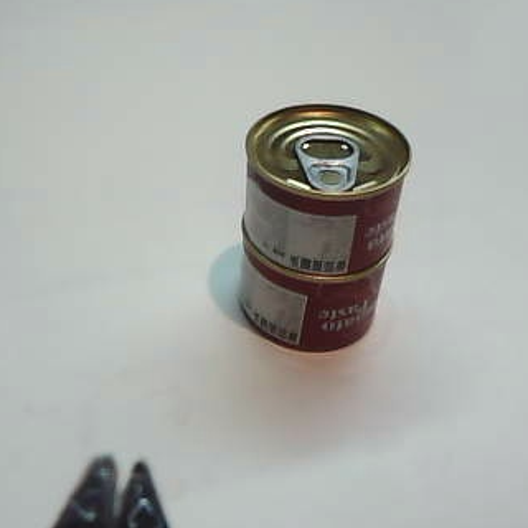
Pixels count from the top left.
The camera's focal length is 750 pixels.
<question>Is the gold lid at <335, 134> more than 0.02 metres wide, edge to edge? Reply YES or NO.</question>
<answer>YES</answer>
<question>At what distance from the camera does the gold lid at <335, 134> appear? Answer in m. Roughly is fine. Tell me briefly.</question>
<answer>The gold lid at <335, 134> sits about 0.25 metres away.</answer>
